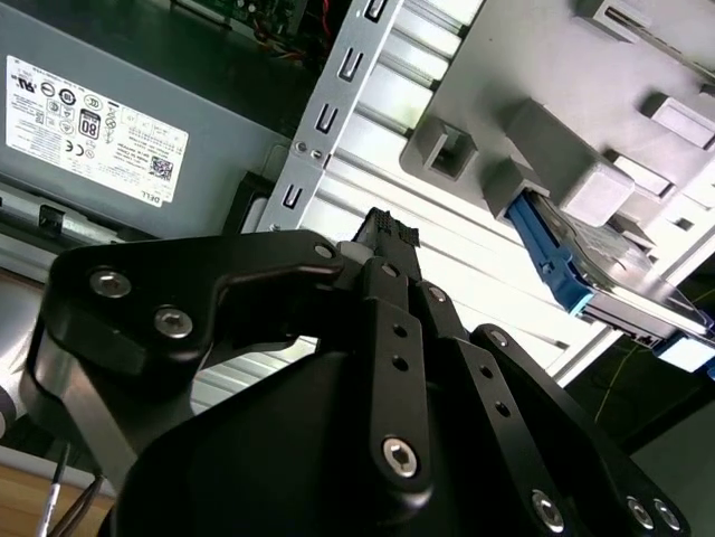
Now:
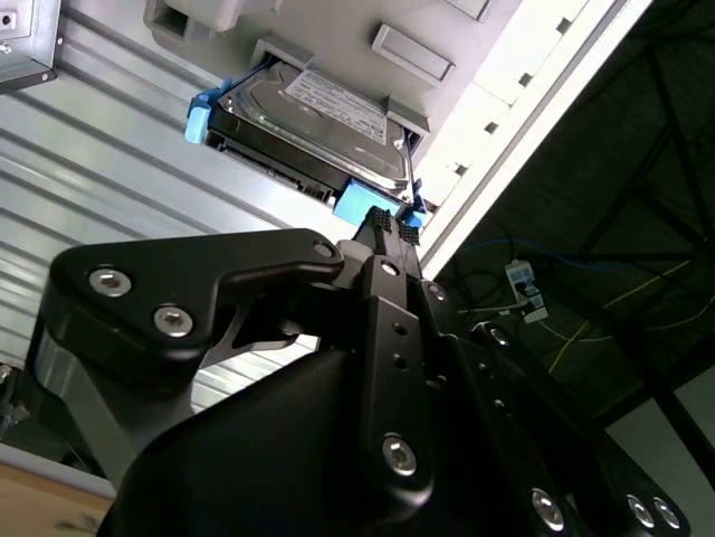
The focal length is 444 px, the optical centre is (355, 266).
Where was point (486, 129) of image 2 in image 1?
[680, 225]
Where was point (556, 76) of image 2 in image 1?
out of view
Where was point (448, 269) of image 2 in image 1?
hidden
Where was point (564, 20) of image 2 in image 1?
out of view
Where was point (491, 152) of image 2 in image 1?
[682, 245]
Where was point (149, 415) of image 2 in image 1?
on the gripper
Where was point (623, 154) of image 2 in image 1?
hidden
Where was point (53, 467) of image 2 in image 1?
hidden
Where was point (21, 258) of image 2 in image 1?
hidden
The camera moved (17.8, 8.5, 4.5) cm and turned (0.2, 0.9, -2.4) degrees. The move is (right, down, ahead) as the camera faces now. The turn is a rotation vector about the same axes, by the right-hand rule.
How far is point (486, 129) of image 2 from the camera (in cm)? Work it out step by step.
In image 1: (680, 225)
Lens distortion: small
Corrected for the turn = (680, 225) rotated by (-0.2, -0.9, 2.4) degrees = (671, 240)
Parallax in x = 671 − 486 = 185 px
Pixels from centre = 671 − 355 = 316 px
Depth = (focal length × move right − pixels from centre × move ahead) / parallax = (444 × 17.8 − 316 × 4.5) / 185 = (7903.2 − 1422) / 185 = 6481.2 / 185 = 35.0 cm
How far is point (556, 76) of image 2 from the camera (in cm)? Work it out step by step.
In image 1: out of view, so can't triangulate
Estimated depth ≈ 31.5 cm
